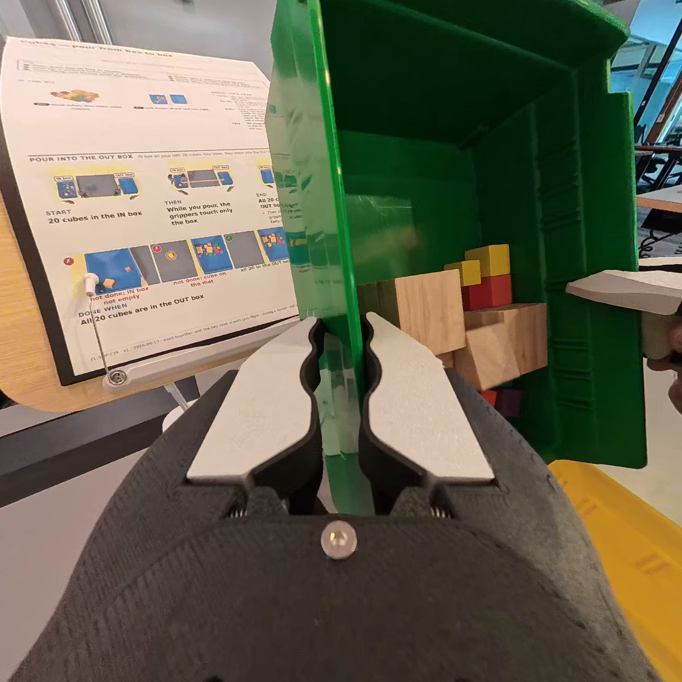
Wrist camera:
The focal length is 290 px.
Operator: Compute the depth of the spot at pixel (x=666, y=172) in camera coordinates. I need it in inches. Format: JSON
Robot: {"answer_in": 162.8}
Operator: farther from camera: the spot at pixel (x=648, y=110) or the spot at pixel (x=611, y=162)? Format: JSON
Robot: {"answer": "spot at pixel (x=648, y=110)"}
Operator: Given the spot at pixel (x=500, y=368) and the spot at pixel (x=44, y=590), return the one farther from the camera. Format: JSON
Robot: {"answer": "spot at pixel (x=44, y=590)"}
Operator: Distance of the spot at pixel (x=478, y=328) from the lens, in inches? Format: JSON
Robot: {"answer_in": 7.8}
Operator: How long would a straight line from the spot at pixel (x=440, y=382) to the spot at pixel (x=648, y=110) be, in inches? Format: JSON
Robot: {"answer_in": 299.6}
Operator: Say the depth of the spot at pixel (x=440, y=382). I need it in inches. Format: JSON
Robot: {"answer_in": 3.5}
Operator: How far apart, point to point, are the spot at pixel (x=611, y=162) and the spot at pixel (x=666, y=172), in inches? Format: JSON
Robot: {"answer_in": 253.8}
